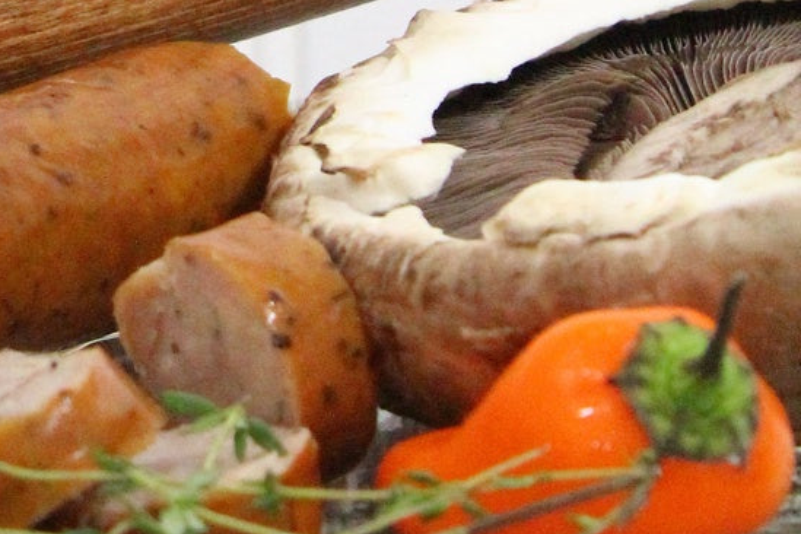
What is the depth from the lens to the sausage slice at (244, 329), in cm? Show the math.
Edge pixels: (113, 297), (375, 423)
Actual size across the view: about 3.6 cm
Size in the image = sqrt((375 - 113)^2 + (423 - 297)^2) = 291 px
Focal length: about 6670 px
Depth = focal length * actual size / size in the image = 6670 * 3.6 / 291 = 82.5 cm
